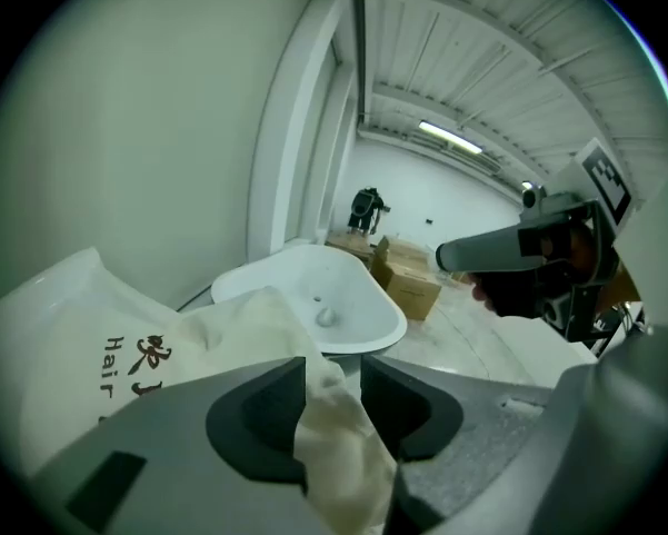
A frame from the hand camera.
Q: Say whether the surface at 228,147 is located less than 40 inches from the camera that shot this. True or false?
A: True.
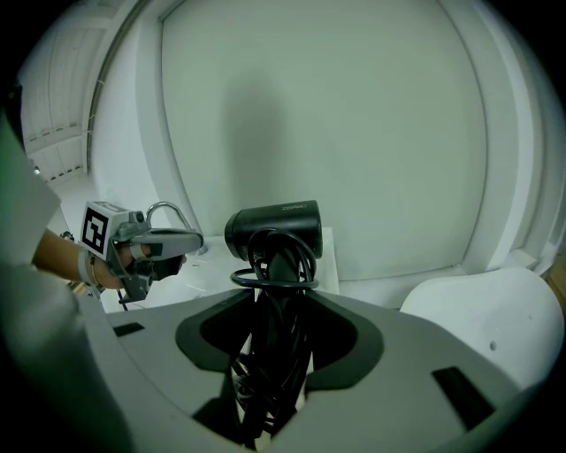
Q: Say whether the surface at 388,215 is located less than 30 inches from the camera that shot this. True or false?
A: True.
